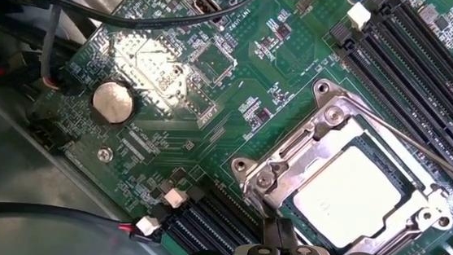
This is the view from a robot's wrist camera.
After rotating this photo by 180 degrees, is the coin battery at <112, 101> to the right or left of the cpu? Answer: Right.
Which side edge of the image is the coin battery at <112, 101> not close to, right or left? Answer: Right.
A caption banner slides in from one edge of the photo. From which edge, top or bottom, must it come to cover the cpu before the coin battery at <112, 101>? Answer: Bottom.
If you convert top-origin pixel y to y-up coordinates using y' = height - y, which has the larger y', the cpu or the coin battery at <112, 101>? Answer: The coin battery.
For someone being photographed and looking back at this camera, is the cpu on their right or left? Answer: Left.
